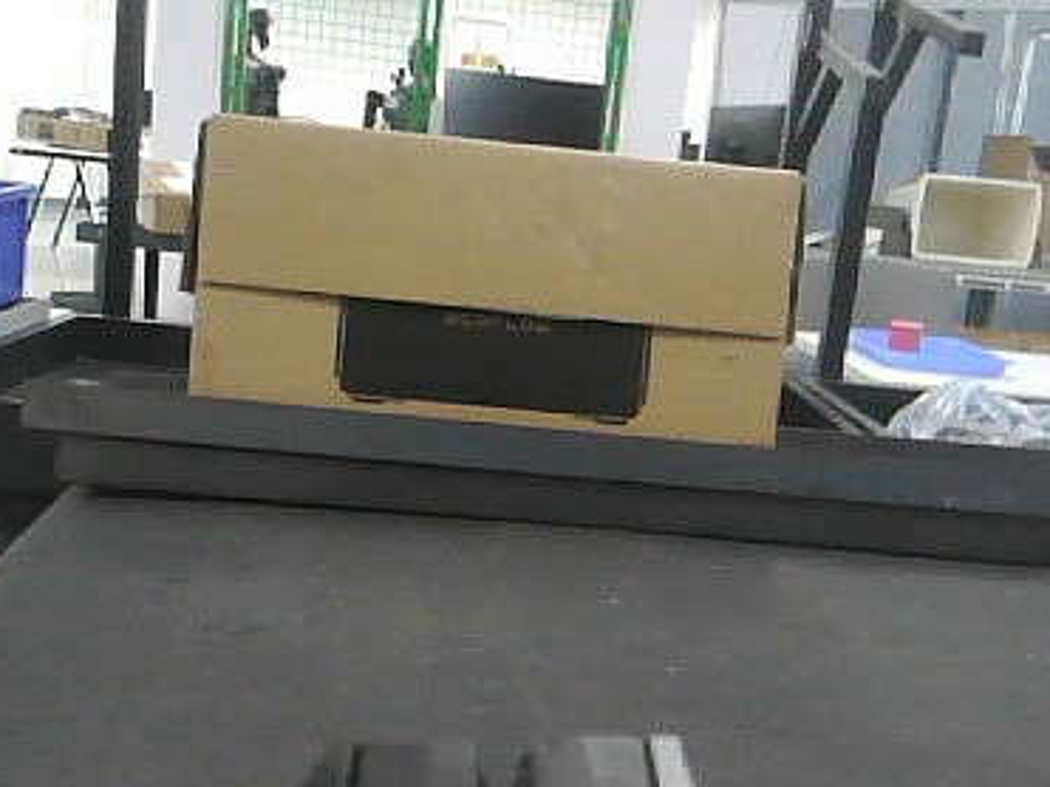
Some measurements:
Can you tell whether the cardboard box located at x=383, y=270 is broader than 0.4 ft?
Answer:
Yes.
Identify the one closer to the camera: the cardboard box located at x=383, y=270 or the plastic bag.
Answer:
cardboard box
